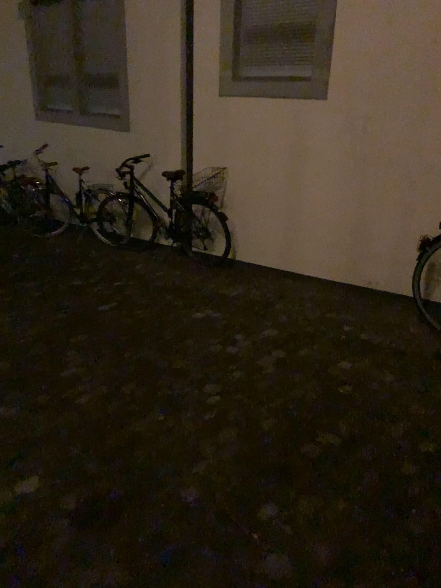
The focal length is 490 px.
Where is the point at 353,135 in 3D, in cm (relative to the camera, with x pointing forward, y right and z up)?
(358, 99, 112)

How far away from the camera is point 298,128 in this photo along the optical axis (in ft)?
12.8

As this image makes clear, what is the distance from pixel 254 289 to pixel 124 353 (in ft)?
4.74

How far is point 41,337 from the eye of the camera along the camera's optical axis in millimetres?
3281

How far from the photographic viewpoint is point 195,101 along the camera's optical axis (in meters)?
4.57

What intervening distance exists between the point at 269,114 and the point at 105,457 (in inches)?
120

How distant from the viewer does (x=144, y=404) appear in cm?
250

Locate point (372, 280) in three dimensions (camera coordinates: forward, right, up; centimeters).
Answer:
(382, 120, 6)

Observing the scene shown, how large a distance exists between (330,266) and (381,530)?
2.58 meters

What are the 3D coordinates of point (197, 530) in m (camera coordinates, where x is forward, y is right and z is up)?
(1.70, -0.08, -0.85)

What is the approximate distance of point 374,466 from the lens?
2.01m

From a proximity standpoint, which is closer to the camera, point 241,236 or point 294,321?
point 294,321

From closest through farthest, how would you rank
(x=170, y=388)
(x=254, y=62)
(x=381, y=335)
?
(x=170, y=388) < (x=381, y=335) < (x=254, y=62)

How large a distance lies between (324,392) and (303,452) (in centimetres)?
52

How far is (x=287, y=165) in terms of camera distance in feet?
13.3

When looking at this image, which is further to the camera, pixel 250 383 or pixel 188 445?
pixel 250 383

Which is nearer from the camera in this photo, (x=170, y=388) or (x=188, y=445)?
(x=188, y=445)

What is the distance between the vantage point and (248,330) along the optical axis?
3.34m

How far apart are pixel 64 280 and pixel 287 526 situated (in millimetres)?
3343

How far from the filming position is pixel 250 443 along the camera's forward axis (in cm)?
217

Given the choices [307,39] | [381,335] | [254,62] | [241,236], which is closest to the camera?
[381,335]

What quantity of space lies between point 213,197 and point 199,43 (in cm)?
138

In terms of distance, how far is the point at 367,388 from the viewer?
2.59 meters
